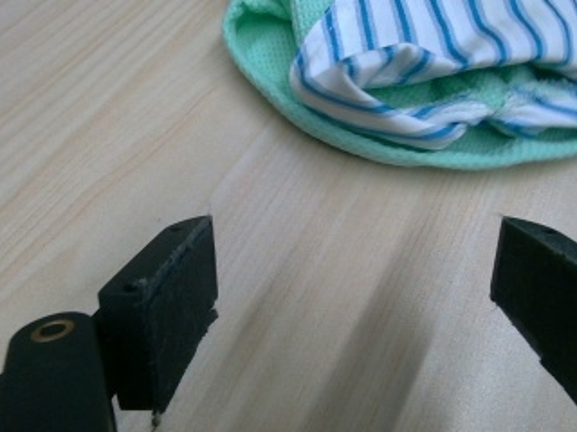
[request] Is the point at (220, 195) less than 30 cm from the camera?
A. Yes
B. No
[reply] A
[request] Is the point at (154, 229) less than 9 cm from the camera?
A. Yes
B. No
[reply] B
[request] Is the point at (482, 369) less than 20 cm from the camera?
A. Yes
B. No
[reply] A
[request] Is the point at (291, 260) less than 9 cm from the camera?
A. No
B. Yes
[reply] A
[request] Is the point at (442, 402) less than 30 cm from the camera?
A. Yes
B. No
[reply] A
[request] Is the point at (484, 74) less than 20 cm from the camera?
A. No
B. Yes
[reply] B
